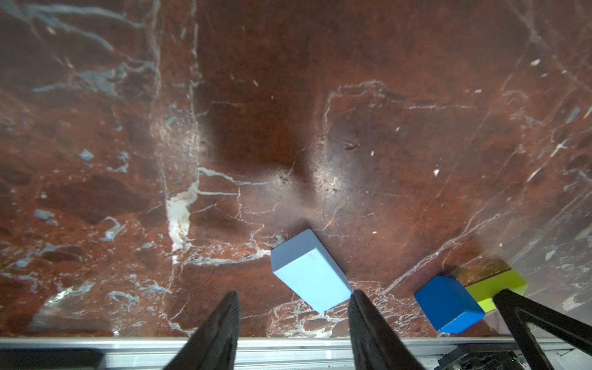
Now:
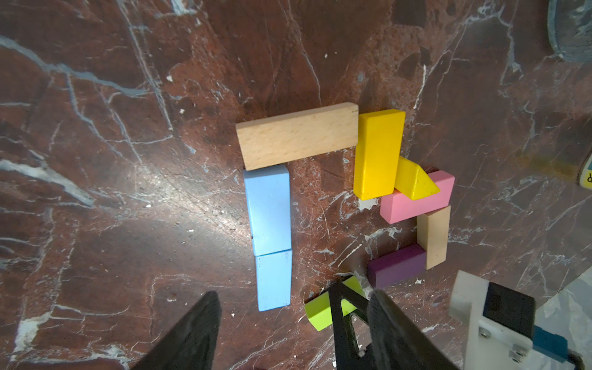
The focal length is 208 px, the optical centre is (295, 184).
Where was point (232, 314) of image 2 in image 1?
[435, 172]
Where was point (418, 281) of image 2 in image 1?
out of view
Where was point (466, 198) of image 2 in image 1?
out of view
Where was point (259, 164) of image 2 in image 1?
out of view
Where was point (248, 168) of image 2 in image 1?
out of view
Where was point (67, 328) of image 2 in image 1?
[222, 211]
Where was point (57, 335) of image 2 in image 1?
[213, 222]
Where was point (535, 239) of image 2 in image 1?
out of view
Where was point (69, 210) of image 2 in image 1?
out of view
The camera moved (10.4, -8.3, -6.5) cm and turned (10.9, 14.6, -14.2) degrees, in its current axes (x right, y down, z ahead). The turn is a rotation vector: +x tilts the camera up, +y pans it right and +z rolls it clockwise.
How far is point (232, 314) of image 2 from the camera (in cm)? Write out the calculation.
In image 1: (435, 172)
Lens distortion: small, but non-square pixels can throw off triangulation
Depth by eye ≈ 19.8 cm
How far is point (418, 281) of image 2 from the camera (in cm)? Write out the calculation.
In image 1: out of view, so can't triangulate
Depth by eye ≈ 26.2 cm
